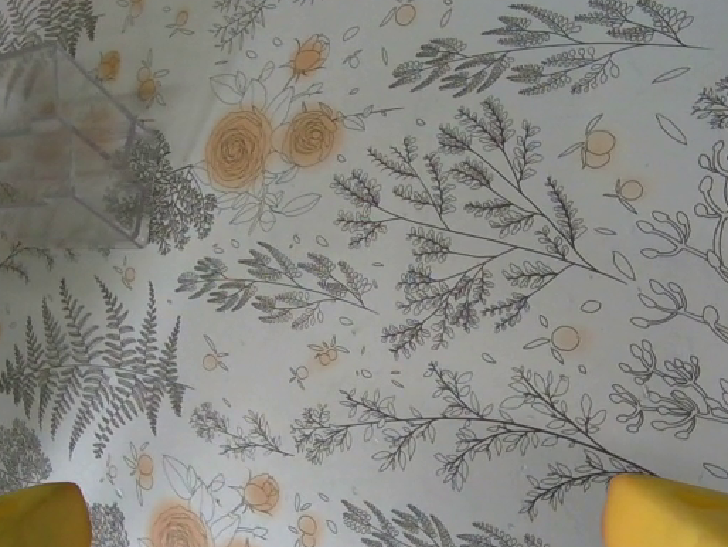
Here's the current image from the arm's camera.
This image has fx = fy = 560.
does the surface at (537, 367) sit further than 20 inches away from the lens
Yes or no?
no
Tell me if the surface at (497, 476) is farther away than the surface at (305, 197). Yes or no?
no
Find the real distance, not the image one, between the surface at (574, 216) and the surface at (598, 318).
1.4 inches
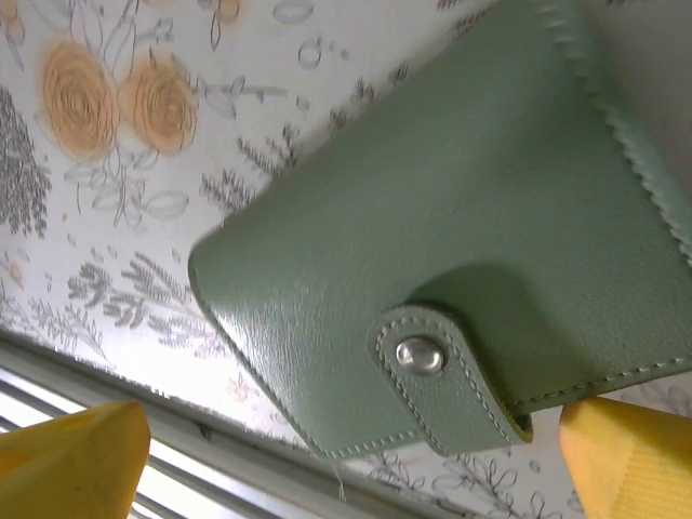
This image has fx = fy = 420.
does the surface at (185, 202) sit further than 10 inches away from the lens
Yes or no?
no
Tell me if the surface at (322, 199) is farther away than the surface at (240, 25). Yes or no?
no
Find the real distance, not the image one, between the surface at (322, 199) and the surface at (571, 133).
1.9 inches
